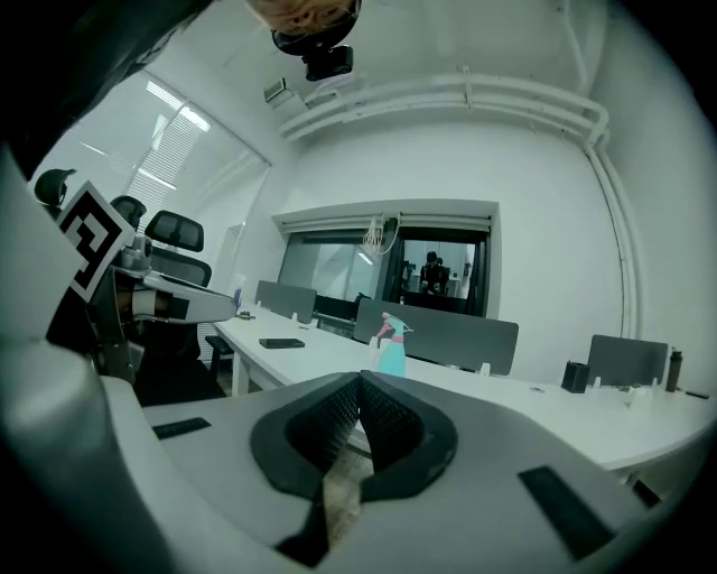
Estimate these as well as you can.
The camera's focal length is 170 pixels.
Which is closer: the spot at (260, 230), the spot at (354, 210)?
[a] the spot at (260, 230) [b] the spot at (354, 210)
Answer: b
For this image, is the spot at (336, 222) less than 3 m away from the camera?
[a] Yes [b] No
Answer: a
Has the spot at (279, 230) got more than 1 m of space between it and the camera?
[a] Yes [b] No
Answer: a
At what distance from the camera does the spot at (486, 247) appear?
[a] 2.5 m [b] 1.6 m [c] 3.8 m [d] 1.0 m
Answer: d
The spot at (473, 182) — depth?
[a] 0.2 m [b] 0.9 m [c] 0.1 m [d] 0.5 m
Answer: b
